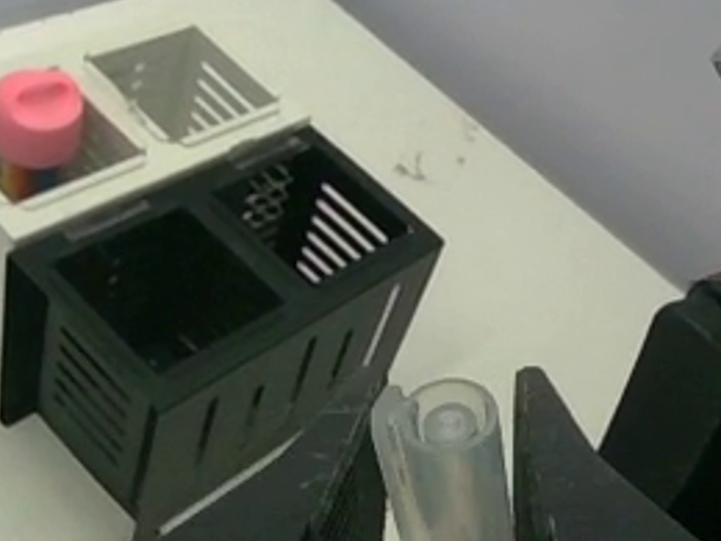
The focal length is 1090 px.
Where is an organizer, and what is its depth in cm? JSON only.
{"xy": [184, 325], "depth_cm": 57.1}
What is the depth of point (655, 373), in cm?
18.4
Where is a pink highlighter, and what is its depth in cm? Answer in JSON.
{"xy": [34, 104], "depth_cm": 51.5}
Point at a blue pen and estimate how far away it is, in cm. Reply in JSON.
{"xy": [436, 439], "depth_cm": 12.5}
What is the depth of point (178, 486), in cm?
52.3
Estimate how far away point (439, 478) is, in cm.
12.7
